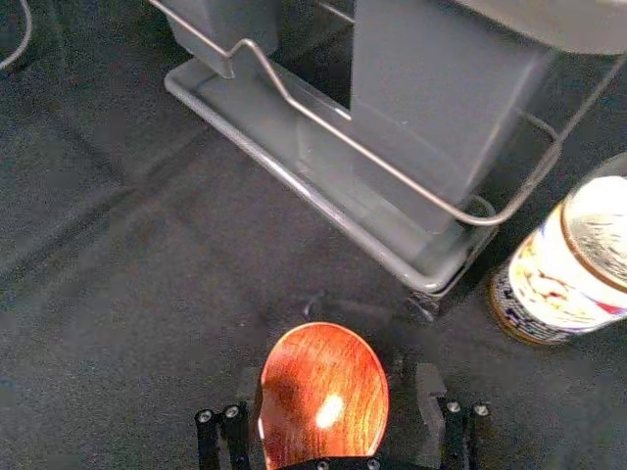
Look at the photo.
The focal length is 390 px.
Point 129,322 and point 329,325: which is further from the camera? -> Point 129,322.
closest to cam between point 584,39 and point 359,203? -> Point 584,39.
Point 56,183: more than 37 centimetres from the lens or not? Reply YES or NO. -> NO.
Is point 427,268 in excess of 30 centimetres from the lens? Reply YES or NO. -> NO.
